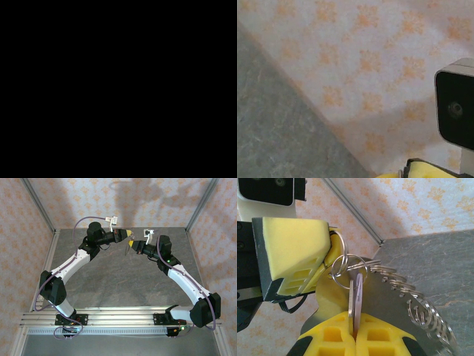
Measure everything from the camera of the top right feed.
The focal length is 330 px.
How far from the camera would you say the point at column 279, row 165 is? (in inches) 22.7in
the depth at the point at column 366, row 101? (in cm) 73.0cm
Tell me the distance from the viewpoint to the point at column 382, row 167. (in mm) 765mm
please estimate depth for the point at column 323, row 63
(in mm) 740mm
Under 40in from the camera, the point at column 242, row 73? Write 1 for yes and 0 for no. 1
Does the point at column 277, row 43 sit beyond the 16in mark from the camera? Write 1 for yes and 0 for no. 1
